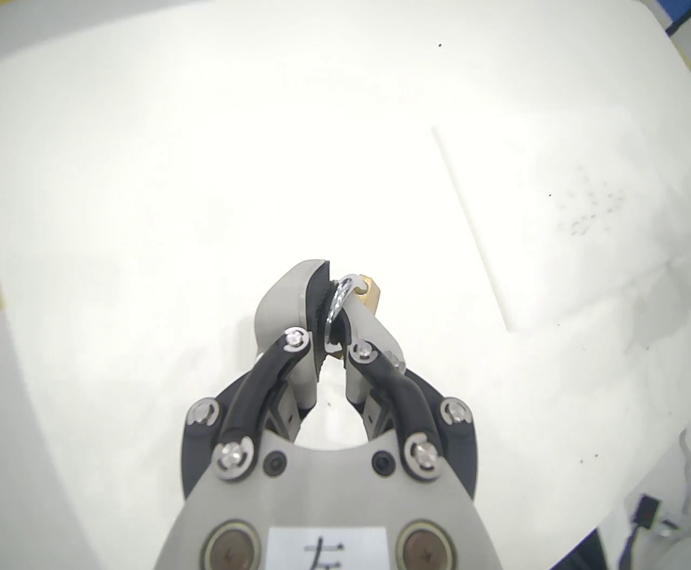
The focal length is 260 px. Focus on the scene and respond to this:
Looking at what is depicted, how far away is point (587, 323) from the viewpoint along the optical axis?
0.234 meters

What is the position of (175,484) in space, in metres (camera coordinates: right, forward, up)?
(-0.108, 0.166, -0.135)

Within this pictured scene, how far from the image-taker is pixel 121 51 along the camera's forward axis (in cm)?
19.0

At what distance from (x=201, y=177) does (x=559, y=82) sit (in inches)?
15.47

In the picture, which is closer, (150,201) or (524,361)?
(150,201)

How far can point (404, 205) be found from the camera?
0.704 feet

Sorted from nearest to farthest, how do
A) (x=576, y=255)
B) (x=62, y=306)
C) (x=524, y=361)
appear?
(x=62, y=306)
(x=524, y=361)
(x=576, y=255)

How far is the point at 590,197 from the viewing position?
0.826 ft

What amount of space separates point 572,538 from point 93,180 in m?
0.512

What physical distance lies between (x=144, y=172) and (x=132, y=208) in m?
0.028

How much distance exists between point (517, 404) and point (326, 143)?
0.272 m

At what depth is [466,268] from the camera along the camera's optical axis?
218 mm

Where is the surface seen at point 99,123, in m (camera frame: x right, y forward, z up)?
(-0.179, 0.181, 0.123)

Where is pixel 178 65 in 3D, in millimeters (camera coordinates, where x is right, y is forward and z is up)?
(-128, 197, 180)

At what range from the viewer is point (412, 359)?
20.2 centimetres

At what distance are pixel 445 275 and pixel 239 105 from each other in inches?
8.51

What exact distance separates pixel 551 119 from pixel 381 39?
0.196 metres

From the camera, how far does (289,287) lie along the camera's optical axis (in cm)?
10.9

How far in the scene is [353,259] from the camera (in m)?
0.202

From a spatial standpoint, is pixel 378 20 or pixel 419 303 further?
pixel 378 20

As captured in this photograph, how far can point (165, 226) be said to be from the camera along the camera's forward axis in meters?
0.181

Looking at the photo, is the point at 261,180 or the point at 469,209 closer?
the point at 261,180

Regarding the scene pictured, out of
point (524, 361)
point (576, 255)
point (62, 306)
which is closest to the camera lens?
point (62, 306)
